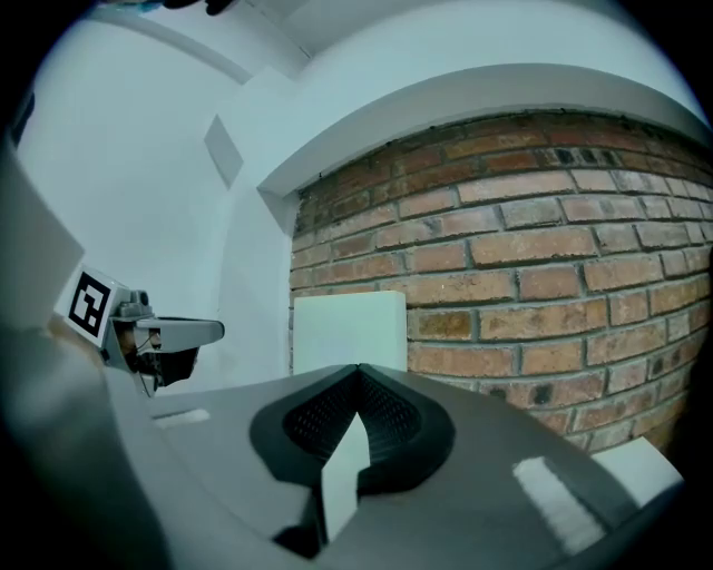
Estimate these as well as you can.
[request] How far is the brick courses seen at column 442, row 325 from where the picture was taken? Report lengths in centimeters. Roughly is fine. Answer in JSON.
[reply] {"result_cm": 26}
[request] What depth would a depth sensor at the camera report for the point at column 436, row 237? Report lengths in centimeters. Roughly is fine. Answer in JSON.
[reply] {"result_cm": 28}
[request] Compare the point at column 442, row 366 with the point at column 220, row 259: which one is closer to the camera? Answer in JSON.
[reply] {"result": "point at column 442, row 366"}
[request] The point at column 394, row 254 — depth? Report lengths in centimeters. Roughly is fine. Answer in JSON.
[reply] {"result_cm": 32}
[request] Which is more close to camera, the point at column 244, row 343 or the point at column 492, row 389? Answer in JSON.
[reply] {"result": "point at column 492, row 389"}
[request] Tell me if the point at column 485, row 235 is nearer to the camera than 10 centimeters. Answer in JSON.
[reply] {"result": false}
